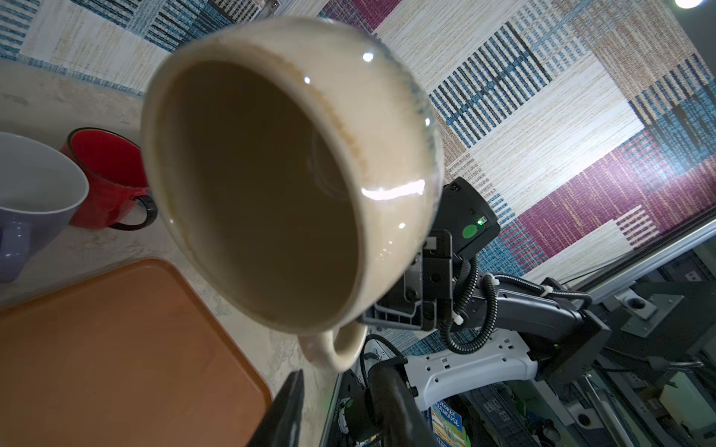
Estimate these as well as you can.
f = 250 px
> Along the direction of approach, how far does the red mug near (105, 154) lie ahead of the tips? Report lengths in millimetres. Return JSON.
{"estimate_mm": 272}
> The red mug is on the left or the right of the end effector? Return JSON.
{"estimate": "left"}
